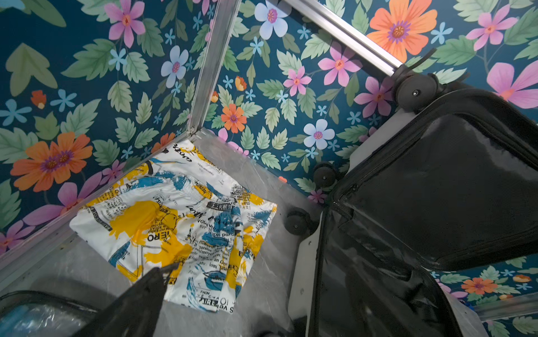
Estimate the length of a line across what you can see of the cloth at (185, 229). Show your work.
Physical size ~ 31.3 cm
Edge pixels: (118, 180), (247, 275)
Size in pixels = sqrt((247 - 118)**2 + (275 - 180)**2) = 160 px
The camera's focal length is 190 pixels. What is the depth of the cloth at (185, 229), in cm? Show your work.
Distance from the camera = focal length * physical size / size in pixels = 190 * 31.3 / 160 = 37.2 cm
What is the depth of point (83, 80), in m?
0.268
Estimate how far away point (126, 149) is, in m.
0.429
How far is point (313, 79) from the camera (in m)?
0.487
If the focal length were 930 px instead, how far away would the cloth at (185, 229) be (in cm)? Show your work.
Distance from the camera = focal length * physical size / size in pixels = 930 * 31.3 / 160 = 181.9 cm
